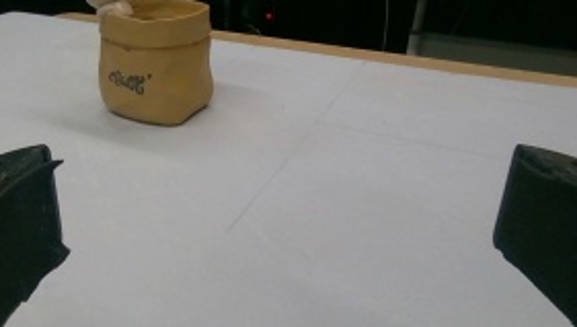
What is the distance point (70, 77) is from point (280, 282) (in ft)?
1.008

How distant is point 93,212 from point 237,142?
0.107 m

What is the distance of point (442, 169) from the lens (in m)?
0.281

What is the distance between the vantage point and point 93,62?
425mm

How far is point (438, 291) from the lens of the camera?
0.198 meters

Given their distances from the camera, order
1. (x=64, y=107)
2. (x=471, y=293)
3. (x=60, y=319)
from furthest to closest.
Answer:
(x=64, y=107) > (x=471, y=293) > (x=60, y=319)

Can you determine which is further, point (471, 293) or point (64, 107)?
point (64, 107)

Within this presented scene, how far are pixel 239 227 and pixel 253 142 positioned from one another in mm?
88

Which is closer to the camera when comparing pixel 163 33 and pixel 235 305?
pixel 235 305

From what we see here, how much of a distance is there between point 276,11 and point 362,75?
183.2 cm

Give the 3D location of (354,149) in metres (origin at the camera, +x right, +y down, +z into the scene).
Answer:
(0.042, -0.010, 0.299)

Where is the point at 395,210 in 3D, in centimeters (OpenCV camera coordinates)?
(5.5, 2.5, 24.4)

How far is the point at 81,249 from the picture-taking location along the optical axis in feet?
0.669

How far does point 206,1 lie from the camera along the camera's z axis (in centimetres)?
160.3

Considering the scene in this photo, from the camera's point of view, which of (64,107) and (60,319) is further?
(64,107)

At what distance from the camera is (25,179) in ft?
0.232

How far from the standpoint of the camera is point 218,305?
183 millimetres

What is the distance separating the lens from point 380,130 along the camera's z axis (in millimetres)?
322

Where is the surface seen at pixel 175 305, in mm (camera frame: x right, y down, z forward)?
(-47, 58, 182)

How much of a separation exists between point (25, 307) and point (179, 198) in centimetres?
9.3

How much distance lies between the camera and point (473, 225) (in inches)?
9.36

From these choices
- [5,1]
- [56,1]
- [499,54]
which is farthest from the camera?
[499,54]

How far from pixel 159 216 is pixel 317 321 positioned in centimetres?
9.8
